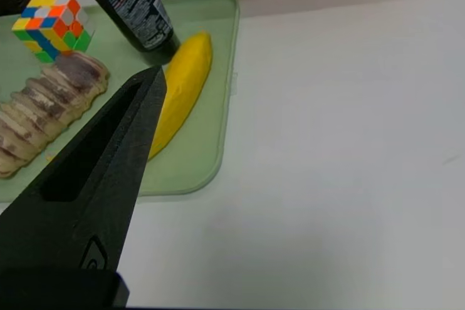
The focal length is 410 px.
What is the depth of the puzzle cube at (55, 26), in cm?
47.2
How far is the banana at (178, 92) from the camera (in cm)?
42.5
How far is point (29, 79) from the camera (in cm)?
40.9
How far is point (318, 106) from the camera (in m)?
0.393
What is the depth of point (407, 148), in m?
0.352
